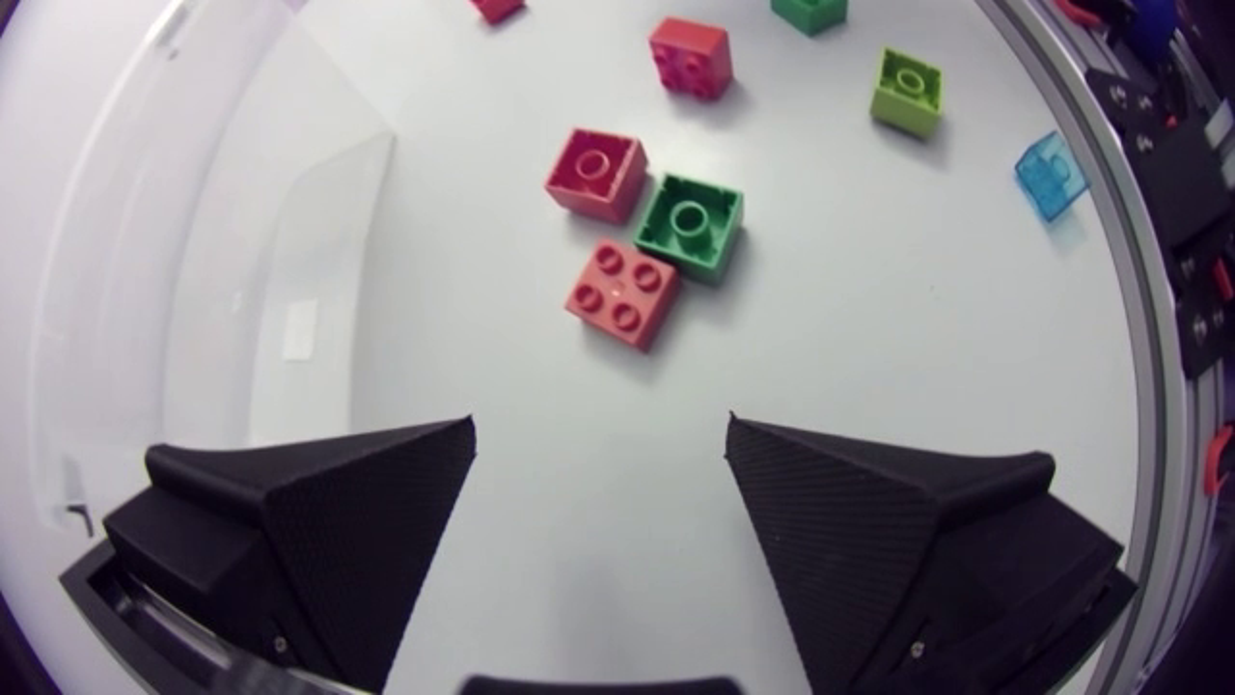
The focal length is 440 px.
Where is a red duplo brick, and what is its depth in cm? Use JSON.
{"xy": [628, 286], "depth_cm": 16.1}
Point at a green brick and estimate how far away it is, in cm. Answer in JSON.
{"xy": [691, 221], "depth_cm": 16.0}
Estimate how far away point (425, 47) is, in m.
0.278
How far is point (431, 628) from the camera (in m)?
0.165
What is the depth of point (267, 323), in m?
0.258
